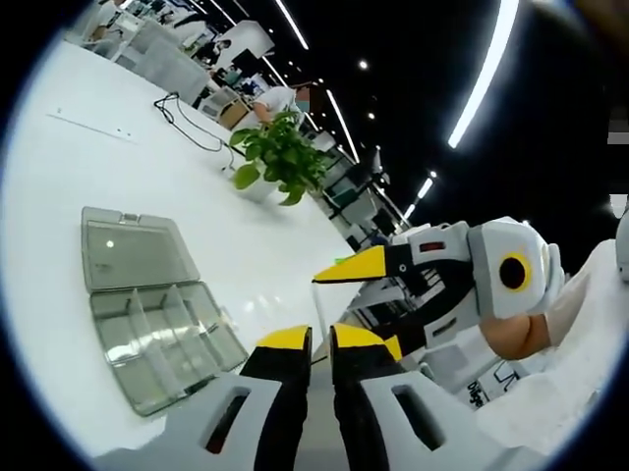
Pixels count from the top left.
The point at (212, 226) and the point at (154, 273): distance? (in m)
Roughly 0.226 meters.
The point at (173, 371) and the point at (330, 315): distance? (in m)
Roughly 0.485 meters.
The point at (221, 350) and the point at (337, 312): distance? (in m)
Roughly 0.477 meters.
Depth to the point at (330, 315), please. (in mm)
The camera is 583 millimeters from the point at (330, 315).
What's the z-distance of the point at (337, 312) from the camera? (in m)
Depth: 0.638 meters.
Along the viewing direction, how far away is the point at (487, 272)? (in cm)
It's roughly 11.5 centimeters from the lens.
